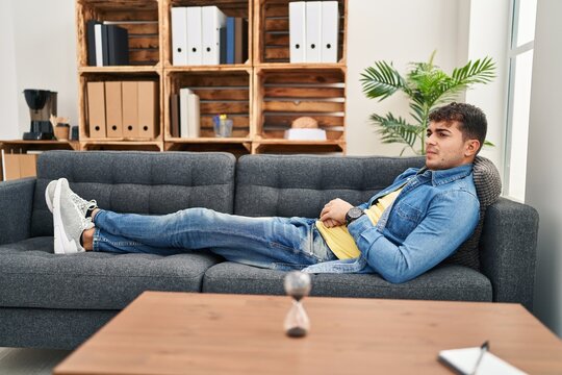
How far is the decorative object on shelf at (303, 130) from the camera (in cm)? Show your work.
Edge pixels: (285, 133), (326, 134)
Actual size ≈ 26.7 cm
Size in the image = √((326 − 285)² + (134 − 133)²) = 41 px
Focal length ≈ 480 px
Depth = focal length × actual size / size in the image = 480 × 26.7 / 41 = 312.6 cm
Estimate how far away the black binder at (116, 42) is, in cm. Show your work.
Edge pixels: (116, 24), (119, 65)
Actual size ≈ 26.6 cm
Size in the image = √((119 − 116)² + (65 − 24)²) = 41 px
Depth = focal length × actual size / size in the image = 480 × 26.6 / 41 = 311.4 cm
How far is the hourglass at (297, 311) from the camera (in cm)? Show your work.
Edge pixels: (297, 271), (297, 337)
Actual size ≈ 13.7 cm
Size in the image = 337 − 271 = 66 px
Depth = focal length × actual size / size in the image = 480 × 13.7 / 66 = 99.6 cm
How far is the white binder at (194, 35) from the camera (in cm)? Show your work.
Edge pixels: (193, 6), (195, 65)
Actual size ≈ 36.7 cm
Size in the image = √((195 − 193)² + (65 − 6)²) = 59 px
Depth = focal length × actual size / size in the image = 480 × 36.7 / 59 = 298.6 cm
